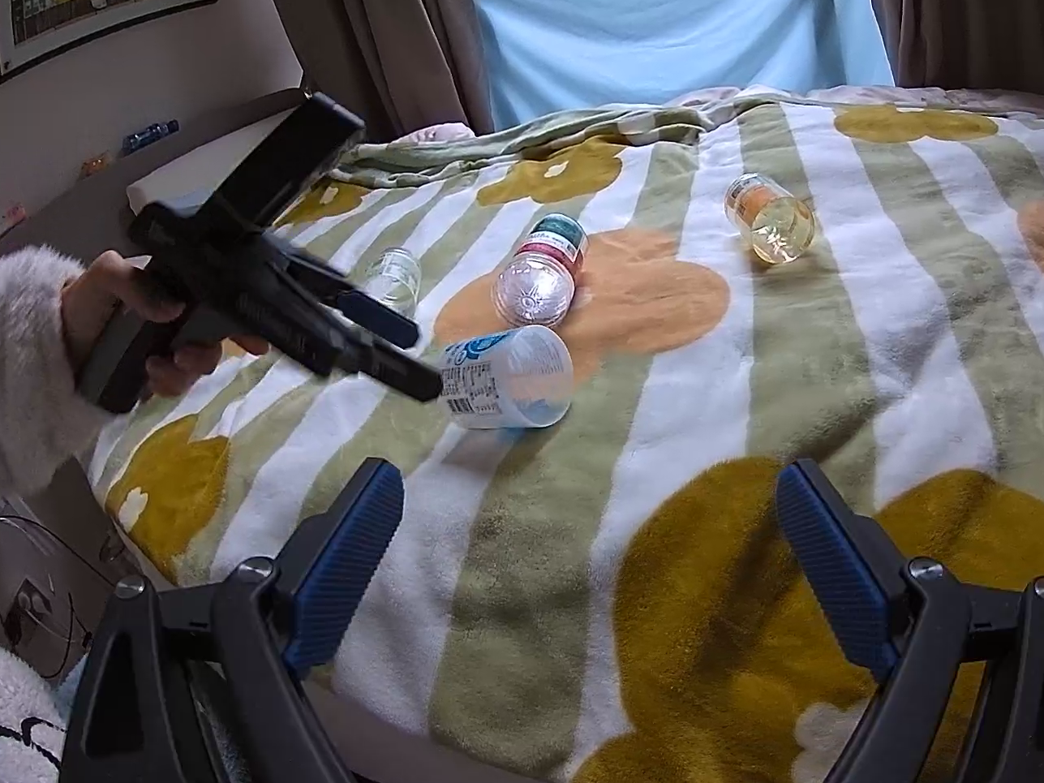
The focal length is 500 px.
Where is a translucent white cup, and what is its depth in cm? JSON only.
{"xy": [505, 377], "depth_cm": 26.2}
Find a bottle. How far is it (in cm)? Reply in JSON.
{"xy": [771, 220], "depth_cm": 38.0}
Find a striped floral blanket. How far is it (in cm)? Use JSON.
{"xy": [997, 348], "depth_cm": 23.5}
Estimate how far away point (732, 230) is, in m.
0.46
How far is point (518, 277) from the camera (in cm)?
38.5
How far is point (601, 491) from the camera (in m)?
0.24
